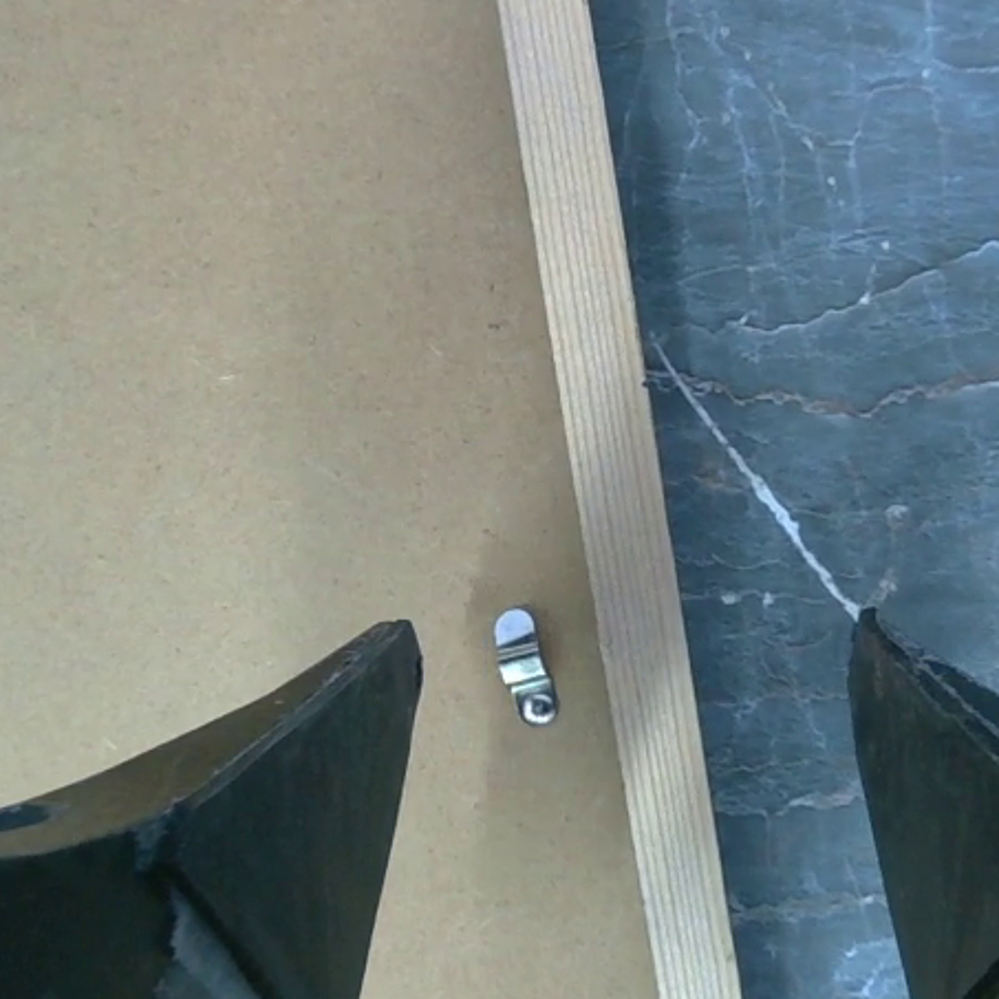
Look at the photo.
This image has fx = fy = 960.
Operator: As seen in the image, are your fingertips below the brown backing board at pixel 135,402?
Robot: Yes
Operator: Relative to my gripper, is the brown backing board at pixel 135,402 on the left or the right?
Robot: Left
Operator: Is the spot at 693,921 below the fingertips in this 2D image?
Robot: Yes
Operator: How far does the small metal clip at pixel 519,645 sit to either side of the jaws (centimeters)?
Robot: Left 2.1 centimeters
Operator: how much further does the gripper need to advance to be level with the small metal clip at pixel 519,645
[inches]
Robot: 0.6 inches
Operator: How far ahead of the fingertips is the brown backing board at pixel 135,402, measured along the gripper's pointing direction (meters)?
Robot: 0.050 meters
